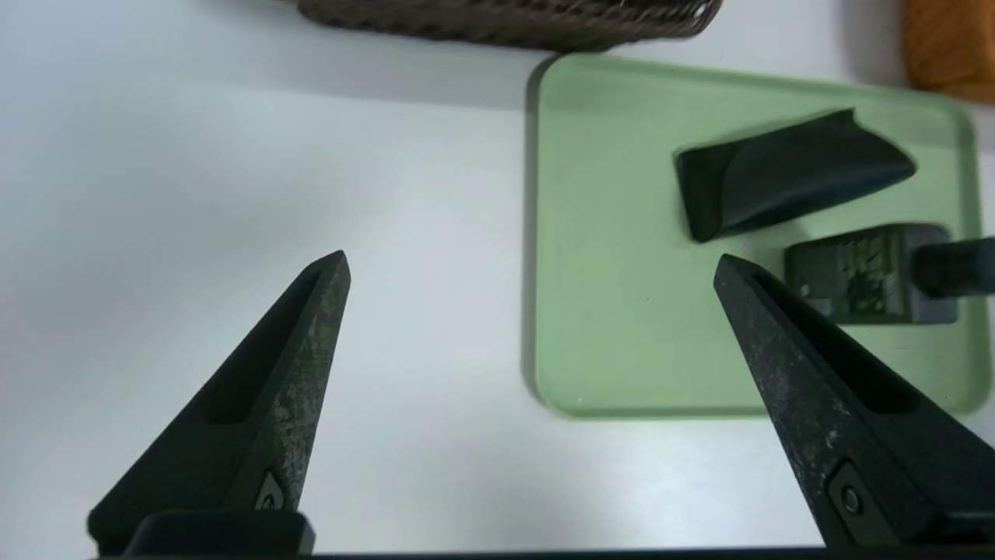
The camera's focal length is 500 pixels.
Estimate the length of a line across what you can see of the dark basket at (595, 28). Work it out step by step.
True size ~ 25.2 cm
Edges: (330, 25), (706, 25)
Apparent size = 706 - 330 = 376 px
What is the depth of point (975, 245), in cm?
26.8
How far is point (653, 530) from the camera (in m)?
0.359
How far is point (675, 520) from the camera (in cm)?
36.2
